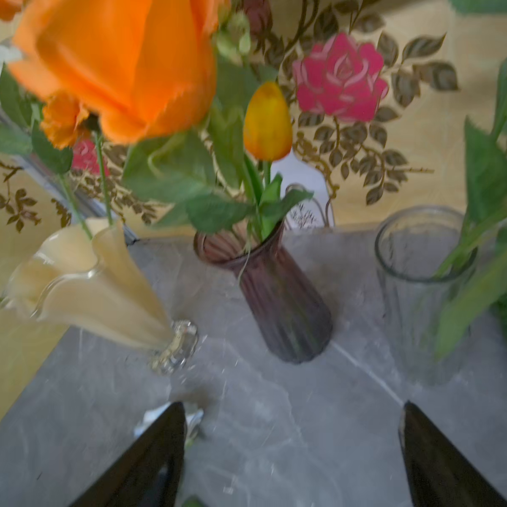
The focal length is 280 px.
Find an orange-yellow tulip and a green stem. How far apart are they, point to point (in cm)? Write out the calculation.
Orange-yellow tulip: at (268, 129), depth ≈ 18.6 cm
Green stem: at (83, 222), depth ≈ 37.3 cm
Gap in the image plane ≈ 26.0 cm
Depth gap = 37.3 - 18.6 = 18.7 cm
Distance = √(gap in the image plane² + depth gap²) = √(26.0² + 18.7²) = 32.0 cm
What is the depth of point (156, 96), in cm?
9.4
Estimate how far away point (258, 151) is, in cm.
19.6
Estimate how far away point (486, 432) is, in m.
0.291
